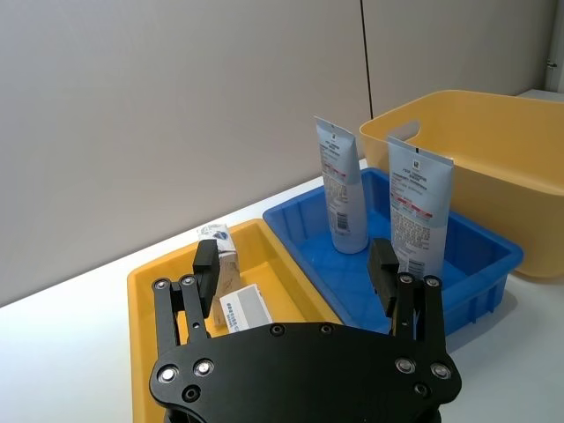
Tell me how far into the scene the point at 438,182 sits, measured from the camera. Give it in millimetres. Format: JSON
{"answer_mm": 273}

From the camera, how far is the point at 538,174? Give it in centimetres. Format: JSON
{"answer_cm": 42.8}

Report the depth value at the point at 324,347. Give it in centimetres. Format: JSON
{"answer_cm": 11.2}

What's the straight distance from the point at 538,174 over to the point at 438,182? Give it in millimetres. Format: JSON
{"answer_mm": 251}

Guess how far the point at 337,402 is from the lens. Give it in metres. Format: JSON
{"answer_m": 0.095}

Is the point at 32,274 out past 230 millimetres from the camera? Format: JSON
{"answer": true}

